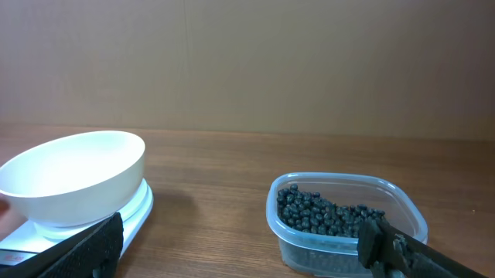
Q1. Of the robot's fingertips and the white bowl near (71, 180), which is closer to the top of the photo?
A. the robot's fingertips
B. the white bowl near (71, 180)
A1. B. the white bowl near (71, 180)

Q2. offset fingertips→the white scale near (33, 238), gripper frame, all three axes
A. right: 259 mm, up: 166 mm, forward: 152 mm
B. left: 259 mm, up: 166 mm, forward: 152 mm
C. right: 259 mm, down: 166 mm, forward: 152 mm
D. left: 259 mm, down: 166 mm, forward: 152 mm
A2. D. left: 259 mm, down: 166 mm, forward: 152 mm

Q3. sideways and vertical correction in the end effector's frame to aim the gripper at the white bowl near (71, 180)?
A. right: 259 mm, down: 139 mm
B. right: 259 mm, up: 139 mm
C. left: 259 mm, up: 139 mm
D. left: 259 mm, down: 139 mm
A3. D. left: 259 mm, down: 139 mm

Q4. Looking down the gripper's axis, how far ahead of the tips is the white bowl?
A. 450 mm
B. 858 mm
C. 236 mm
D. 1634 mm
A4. C. 236 mm

